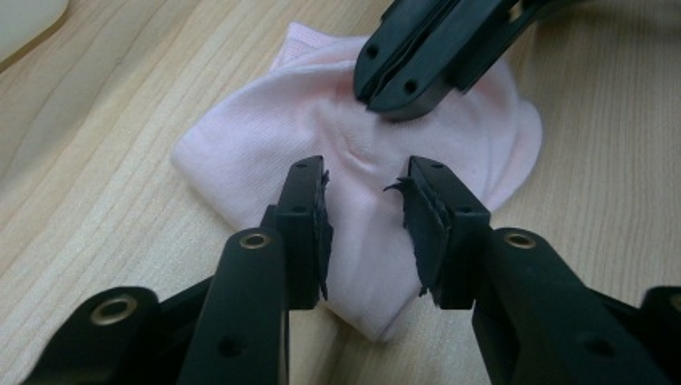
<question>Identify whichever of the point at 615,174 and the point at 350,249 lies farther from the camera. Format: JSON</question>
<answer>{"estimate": "point at 615,174"}</answer>
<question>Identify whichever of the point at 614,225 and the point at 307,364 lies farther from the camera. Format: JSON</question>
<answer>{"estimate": "point at 614,225"}</answer>
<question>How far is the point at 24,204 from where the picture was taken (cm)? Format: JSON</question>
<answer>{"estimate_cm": 11.0}</answer>
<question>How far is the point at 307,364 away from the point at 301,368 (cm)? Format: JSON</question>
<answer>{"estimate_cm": 0.2}</answer>
